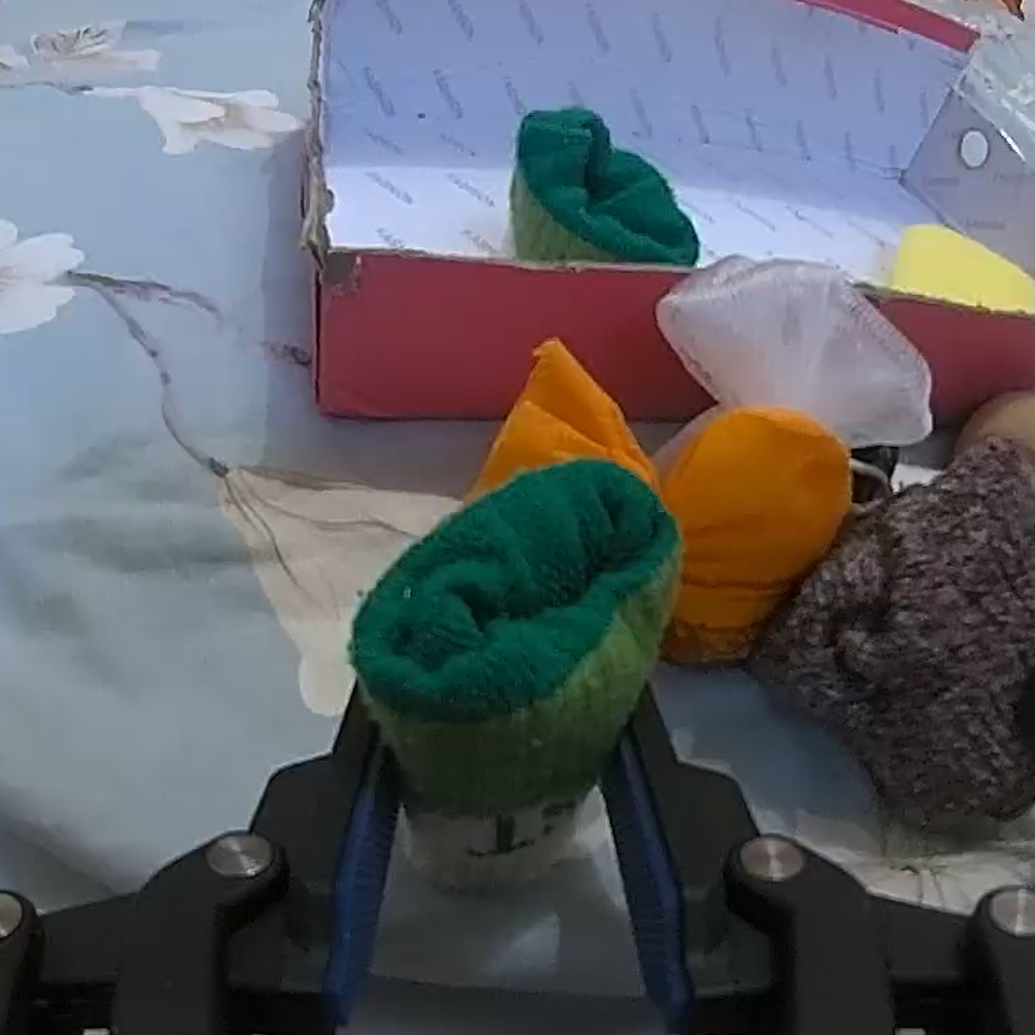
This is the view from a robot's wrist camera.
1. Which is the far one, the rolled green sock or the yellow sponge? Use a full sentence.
Between the rolled green sock and the yellow sponge, the more distant from the lens is the yellow sponge.
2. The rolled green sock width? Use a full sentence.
In reality, the rolled green sock is 4 cm wide.
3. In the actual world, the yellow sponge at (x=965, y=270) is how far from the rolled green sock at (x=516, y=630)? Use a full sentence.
distance from the yellow sponge to the rolled green sock is roughly 25 cm
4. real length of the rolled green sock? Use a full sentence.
The longest measurement of the rolled green sock is around 5 cm.
